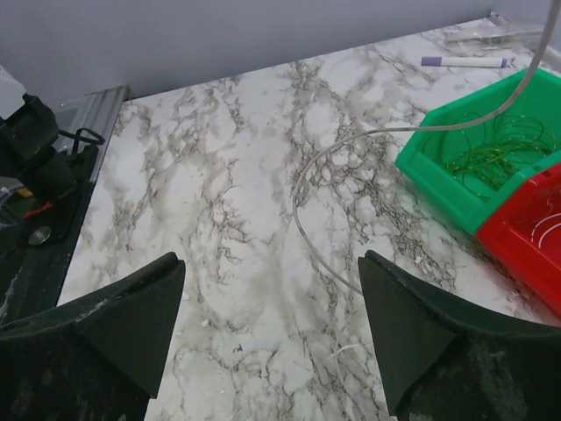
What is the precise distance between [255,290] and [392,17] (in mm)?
602

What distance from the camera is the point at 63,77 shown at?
0.68 metres

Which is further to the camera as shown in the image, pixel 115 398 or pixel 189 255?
pixel 189 255

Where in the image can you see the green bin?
(434, 189)

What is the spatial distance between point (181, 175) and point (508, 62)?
53.2cm

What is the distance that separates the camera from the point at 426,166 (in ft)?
1.20

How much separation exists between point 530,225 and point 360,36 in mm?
509

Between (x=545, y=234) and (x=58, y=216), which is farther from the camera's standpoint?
(x=58, y=216)

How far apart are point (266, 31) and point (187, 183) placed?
36.5cm

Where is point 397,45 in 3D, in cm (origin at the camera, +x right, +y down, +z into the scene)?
(20.9, -30.7, 62.2)

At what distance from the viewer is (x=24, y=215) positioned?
0.49 meters

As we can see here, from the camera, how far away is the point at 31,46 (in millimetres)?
629

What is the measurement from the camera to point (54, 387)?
2.61 inches

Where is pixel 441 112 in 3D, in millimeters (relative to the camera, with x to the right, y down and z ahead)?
(167, -106, 361)

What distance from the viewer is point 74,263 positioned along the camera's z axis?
42.3cm

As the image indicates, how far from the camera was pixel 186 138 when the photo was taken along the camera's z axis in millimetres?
551

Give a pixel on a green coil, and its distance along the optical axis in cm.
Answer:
(491,149), 40.4 cm

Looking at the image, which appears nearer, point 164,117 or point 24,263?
point 24,263

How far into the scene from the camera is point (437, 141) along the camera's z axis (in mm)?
387
